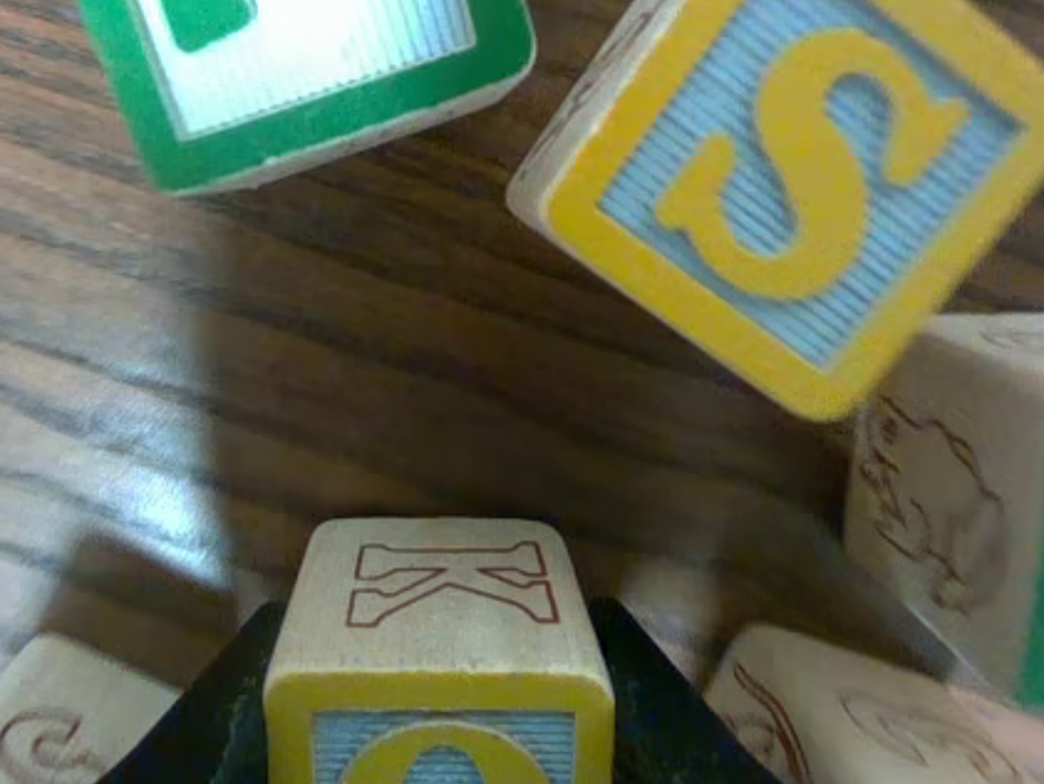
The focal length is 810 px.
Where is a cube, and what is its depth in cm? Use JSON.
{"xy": [303, 38], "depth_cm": 5.6}
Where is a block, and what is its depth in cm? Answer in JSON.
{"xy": [809, 132], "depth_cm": 5.8}
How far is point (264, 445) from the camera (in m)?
0.096
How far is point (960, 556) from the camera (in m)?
0.076
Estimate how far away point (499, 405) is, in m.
0.095
